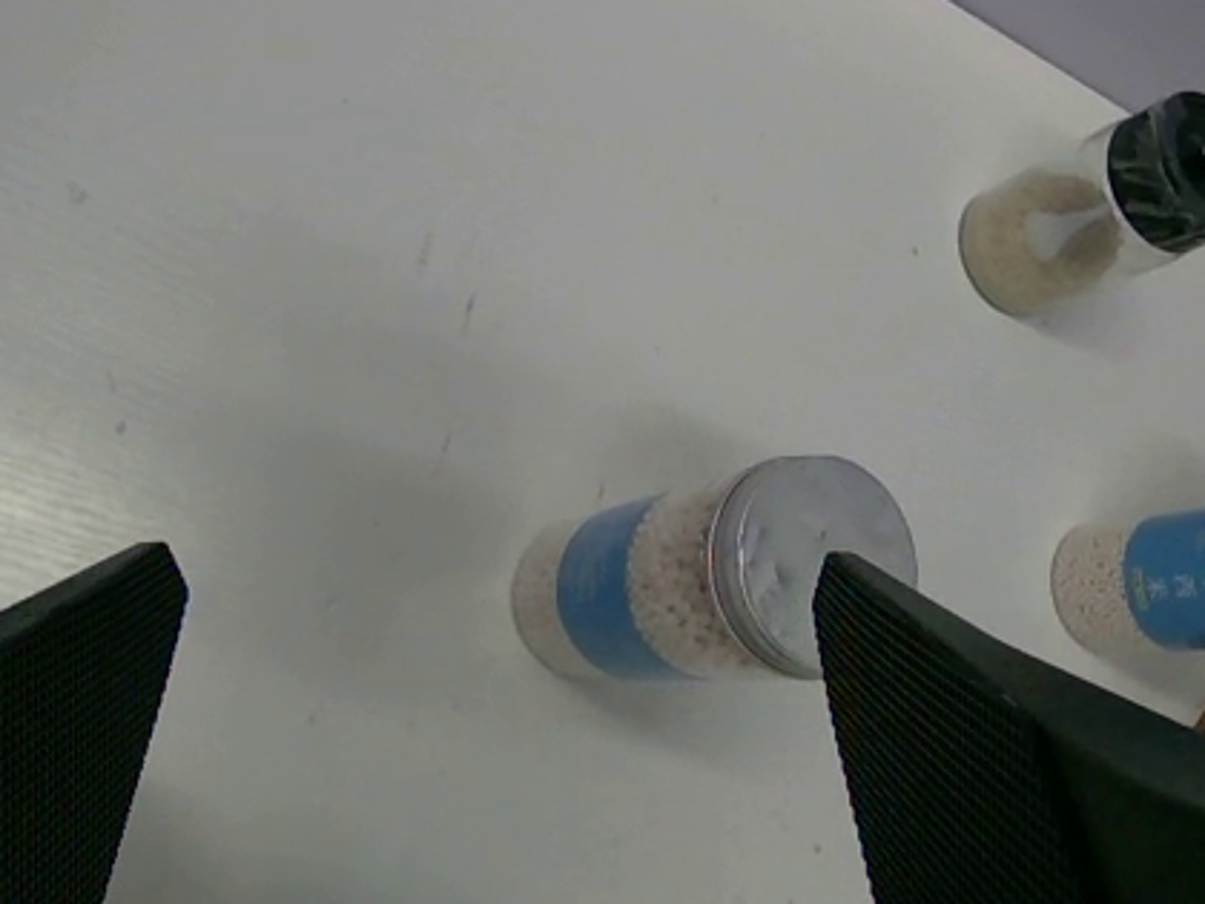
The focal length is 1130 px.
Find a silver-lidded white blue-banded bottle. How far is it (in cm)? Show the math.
Position in the image: (684, 584)
Edges: (714, 483), (714, 678)
Size in pixels = 678 - 483 = 195 px
Actual size ~ 5.4 cm
Distance = focal length * actual size / size in pixels = 1130 * 5.4 / 195 = 31.3 cm
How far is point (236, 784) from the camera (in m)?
0.356
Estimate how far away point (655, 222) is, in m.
0.458
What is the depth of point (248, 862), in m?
0.353
